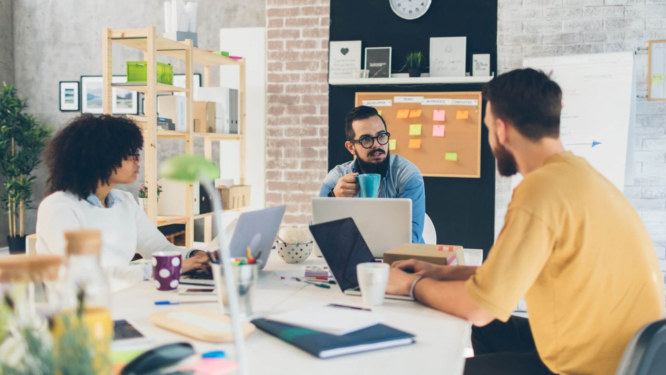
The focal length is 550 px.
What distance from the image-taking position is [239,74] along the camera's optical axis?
5.23m

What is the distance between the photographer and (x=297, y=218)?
14.4ft

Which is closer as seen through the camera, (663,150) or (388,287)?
(388,287)

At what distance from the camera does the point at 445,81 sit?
395cm

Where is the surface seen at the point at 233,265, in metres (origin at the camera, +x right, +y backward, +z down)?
(-0.23, -1.28, 0.18)

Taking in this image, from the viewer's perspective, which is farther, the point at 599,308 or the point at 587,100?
the point at 587,100

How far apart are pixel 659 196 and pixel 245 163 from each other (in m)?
3.22

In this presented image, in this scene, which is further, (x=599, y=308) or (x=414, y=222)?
(x=414, y=222)

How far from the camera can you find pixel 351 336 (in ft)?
3.68

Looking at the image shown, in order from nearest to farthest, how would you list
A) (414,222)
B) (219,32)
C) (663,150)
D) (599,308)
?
(599,308)
(414,222)
(663,150)
(219,32)

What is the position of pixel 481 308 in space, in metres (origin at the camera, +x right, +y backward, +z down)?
(0.35, -1.29, 0.28)

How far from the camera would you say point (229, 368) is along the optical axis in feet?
3.20

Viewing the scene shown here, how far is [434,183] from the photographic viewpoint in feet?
13.4

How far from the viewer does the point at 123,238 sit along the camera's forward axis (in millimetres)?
2186

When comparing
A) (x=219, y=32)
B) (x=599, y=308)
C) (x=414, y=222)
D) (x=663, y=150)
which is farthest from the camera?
(x=219, y=32)

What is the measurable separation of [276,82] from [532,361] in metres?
3.27

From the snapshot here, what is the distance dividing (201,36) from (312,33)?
2.24 meters

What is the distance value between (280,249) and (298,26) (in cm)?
269

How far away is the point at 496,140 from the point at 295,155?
9.50ft

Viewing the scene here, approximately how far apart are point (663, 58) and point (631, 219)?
9.57 ft

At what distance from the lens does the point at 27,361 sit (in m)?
0.63

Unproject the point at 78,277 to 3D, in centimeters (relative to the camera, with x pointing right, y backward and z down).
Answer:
(-32, -70, 11)

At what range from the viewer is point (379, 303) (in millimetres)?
1443
